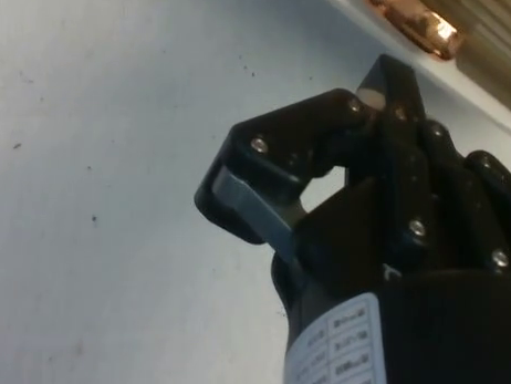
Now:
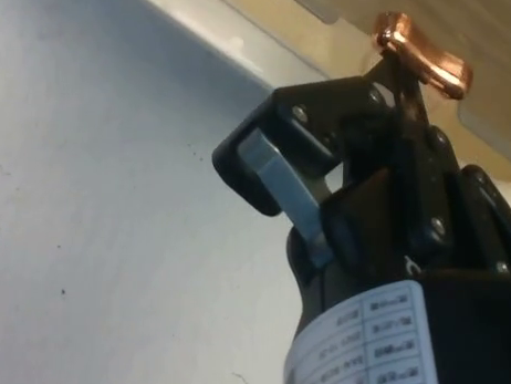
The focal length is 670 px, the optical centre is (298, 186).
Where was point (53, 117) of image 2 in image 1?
[84, 15]
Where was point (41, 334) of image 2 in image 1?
[68, 265]
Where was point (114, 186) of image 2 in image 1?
[153, 101]
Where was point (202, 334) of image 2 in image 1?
[245, 272]
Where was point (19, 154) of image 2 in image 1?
[43, 57]
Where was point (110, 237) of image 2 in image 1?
[147, 160]
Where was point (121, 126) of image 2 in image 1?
[163, 30]
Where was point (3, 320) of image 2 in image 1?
[26, 247]
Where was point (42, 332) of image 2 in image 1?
[69, 262]
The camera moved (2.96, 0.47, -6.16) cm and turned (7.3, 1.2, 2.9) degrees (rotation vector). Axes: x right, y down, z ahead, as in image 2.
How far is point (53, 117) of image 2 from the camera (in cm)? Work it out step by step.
Same point in image 1: (84, 15)
Lens distortion: small
Corrected for the turn = (84, 15) rotated by (-7.3, -1.2, -2.9) degrees = (67, 114)
Shift in x = 67 − 53 = 14 px
Pixels from centre = 67 − 298 = -231 px
Depth = (focal length × move right − pixels from centre × move ahead) ÷ shift = (670 × 2.96 − (-231) × (-6.16)) ÷ 14 = (1983.2 − 1422.96) ÷ 14 = 560.24 ÷ 14 = 40.0 cm
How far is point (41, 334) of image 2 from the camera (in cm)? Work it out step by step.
Same point in image 1: (68, 265)
Lens distortion: small
Corrected for the turn = (68, 265) rotated by (-7.3, -1.2, -2.9) degrees = (53, 367)
Shift in y = 367 − 334 = 33 px
Pixels from centre = 367 − 186 = 181 px
Depth = (focal length × move down − pixels from centre × move ahead) ÷ shift = (670 × 0.47 − 181 × (-6.16)) ÷ 33 = (314.9 − (-1114.96)) ÷ 33 = 1429.86 ÷ 33 = 43.3 cm
